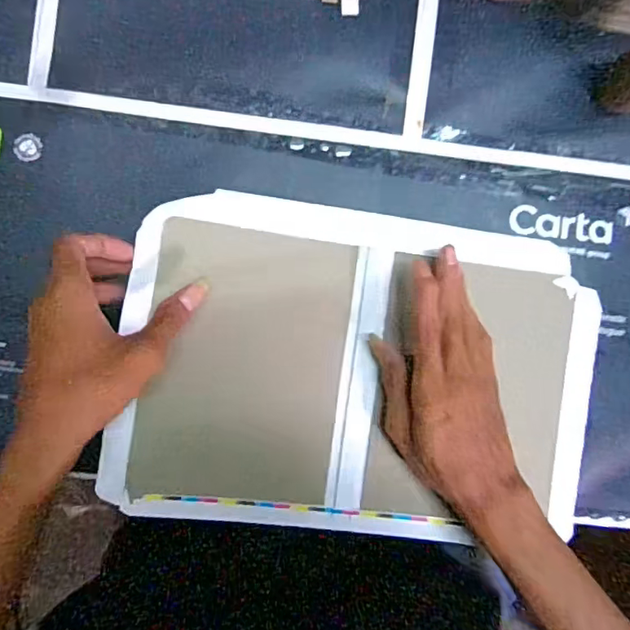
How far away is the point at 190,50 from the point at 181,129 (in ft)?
0.209

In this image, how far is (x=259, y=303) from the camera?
0.402m

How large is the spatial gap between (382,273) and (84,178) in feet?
0.772

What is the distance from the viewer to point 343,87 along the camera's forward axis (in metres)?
0.401

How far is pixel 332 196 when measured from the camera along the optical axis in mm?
411

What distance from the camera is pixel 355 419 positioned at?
1.327ft

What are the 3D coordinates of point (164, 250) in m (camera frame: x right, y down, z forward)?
(-0.108, -0.046, 0.373)

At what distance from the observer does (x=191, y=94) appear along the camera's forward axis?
1.286 ft

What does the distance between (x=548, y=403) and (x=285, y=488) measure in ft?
0.704

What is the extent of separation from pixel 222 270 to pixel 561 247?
26.3 cm

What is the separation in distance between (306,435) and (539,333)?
7.78 inches

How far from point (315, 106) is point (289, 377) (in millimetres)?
211

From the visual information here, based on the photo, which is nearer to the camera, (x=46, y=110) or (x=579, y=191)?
(x=46, y=110)

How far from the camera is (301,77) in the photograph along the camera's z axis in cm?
39.9

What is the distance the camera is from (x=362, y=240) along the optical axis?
40.5 centimetres

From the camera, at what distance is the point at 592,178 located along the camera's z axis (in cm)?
41.9

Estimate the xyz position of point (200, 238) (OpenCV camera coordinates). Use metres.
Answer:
(-0.084, -0.056, 0.382)

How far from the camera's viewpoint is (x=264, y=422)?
16.07 inches

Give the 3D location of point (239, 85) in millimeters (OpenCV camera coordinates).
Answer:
(-58, -175, 395)
